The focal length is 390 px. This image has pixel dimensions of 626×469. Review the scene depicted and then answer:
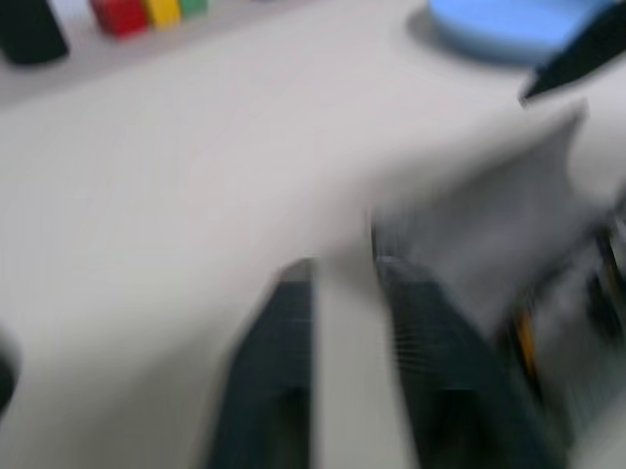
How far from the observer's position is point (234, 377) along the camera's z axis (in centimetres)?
6.1

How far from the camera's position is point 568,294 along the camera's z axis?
17.9 cm

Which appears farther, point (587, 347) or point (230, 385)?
point (587, 347)

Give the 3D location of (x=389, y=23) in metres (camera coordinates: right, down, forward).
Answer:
(0.080, -0.222, 0.400)

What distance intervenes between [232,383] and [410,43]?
1.265 feet

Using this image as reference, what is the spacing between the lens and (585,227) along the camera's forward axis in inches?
8.19

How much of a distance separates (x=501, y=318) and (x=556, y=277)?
0.042 meters

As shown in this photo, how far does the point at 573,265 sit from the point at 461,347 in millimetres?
166

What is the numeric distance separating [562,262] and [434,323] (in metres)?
0.163

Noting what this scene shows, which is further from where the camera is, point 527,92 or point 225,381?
point 527,92

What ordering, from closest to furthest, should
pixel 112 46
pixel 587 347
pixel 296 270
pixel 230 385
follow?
pixel 230 385, pixel 296 270, pixel 587 347, pixel 112 46

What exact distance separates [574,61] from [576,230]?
0.291 feet

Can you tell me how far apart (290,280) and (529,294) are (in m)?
0.146

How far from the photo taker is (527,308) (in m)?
0.175

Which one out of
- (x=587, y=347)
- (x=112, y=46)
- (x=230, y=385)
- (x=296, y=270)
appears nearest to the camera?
(x=230, y=385)

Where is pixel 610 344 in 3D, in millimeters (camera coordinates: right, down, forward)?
(126, 46, 161)

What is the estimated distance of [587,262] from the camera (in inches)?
7.57

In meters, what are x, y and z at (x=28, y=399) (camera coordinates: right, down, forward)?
(-0.119, 0.068, 0.160)

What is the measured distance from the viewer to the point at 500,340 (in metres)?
0.162

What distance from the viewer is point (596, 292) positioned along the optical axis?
180 mm

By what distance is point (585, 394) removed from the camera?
0.482 ft

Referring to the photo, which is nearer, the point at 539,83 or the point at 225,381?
the point at 225,381

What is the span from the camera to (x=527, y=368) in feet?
0.504
